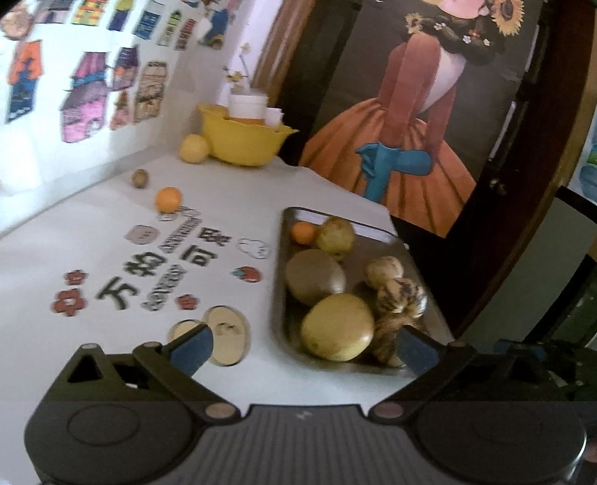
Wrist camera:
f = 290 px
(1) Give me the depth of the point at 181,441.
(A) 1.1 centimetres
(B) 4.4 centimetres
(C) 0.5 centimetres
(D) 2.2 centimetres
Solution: (B) 4.4 centimetres
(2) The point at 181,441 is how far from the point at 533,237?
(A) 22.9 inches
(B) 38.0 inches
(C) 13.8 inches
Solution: (B) 38.0 inches
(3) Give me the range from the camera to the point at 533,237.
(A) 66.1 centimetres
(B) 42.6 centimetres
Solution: (A) 66.1 centimetres
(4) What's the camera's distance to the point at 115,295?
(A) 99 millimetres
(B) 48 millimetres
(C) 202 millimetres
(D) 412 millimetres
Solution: (C) 202 millimetres
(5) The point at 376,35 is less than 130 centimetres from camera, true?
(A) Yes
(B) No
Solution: (A) Yes
